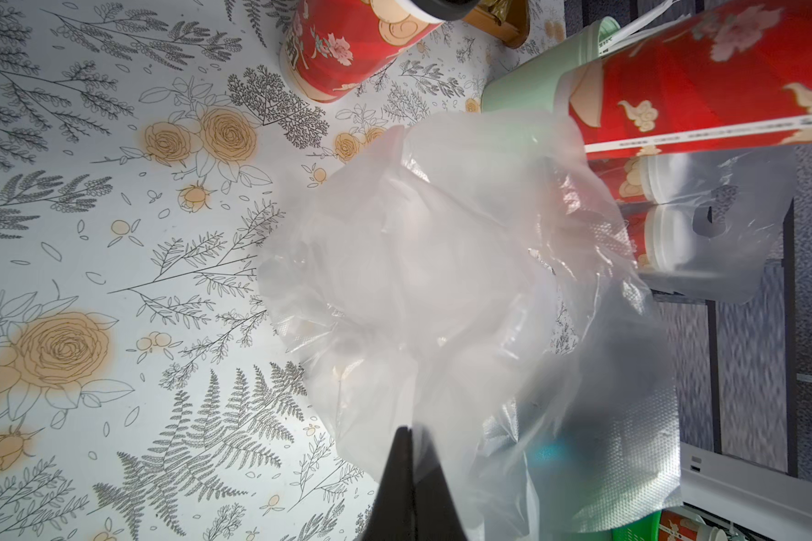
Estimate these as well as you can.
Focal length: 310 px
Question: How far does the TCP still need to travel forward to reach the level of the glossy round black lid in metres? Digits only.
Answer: 0.147

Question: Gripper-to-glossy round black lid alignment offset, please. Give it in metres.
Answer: right by 0.025 and up by 0.128

